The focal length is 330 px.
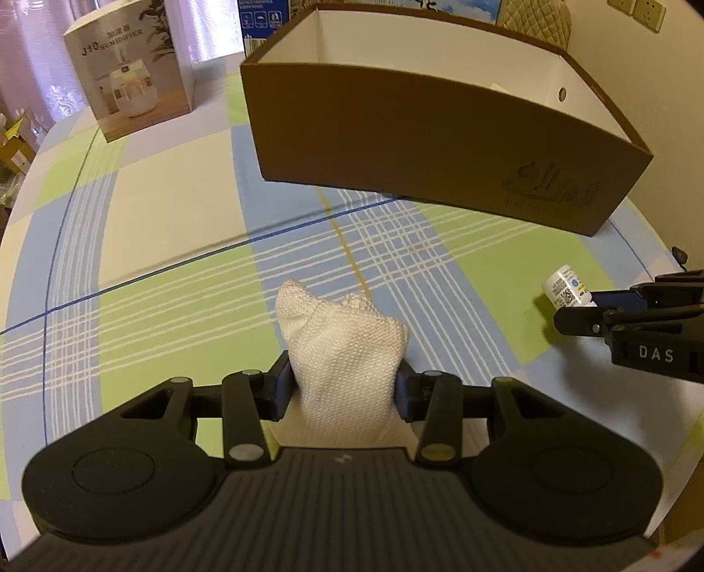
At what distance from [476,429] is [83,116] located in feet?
2.293

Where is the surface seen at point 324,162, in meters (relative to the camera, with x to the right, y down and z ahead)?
(-0.016, -0.097, 0.260)

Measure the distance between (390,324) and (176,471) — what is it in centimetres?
9.7

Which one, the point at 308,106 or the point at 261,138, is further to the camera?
the point at 261,138

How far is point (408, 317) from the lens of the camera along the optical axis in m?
0.222

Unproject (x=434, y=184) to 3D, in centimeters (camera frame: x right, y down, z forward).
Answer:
(7.5, -8.0, 25.8)

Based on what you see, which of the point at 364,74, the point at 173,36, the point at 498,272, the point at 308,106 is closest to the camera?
the point at 364,74

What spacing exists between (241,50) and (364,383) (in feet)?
2.039

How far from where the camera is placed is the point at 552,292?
0.625 ft

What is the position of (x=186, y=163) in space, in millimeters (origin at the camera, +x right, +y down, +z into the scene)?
(-167, -124, 305)

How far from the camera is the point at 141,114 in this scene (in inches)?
12.94

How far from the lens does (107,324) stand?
8.33 inches

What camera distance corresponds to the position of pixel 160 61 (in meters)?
0.280

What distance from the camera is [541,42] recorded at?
0.939 ft

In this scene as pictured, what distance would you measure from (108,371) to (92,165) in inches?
11.46

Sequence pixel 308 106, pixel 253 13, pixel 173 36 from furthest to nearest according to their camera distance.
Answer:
pixel 253 13 → pixel 173 36 → pixel 308 106

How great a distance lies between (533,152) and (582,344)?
0.506 feet

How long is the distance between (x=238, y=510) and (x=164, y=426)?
3.2cm

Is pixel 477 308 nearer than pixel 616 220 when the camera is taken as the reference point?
Yes

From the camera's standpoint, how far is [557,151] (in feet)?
0.645

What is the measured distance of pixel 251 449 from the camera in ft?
0.201

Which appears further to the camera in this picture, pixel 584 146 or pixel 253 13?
pixel 253 13

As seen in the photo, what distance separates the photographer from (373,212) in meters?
0.270
